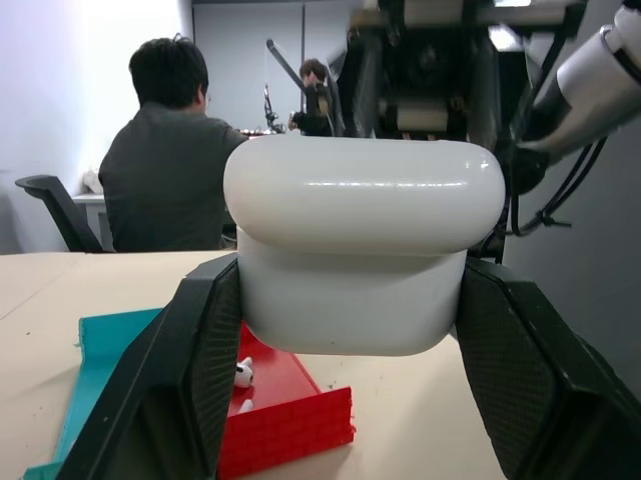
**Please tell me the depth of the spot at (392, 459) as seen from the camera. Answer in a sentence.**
The depth of the spot at (392, 459) is 0.236 m.

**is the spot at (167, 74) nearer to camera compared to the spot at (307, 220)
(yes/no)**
no

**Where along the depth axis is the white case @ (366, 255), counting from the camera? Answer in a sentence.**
The distance between the lens and the white case @ (366, 255) is 0.083 m.

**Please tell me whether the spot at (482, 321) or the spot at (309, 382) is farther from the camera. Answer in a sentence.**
Comparing how far the spot at (482, 321) and the spot at (309, 382) are from the camera, the farther is the spot at (309, 382).

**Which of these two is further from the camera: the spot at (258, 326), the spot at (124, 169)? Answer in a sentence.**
Between the spot at (258, 326) and the spot at (124, 169), the object deeper in the scene is the spot at (124, 169).

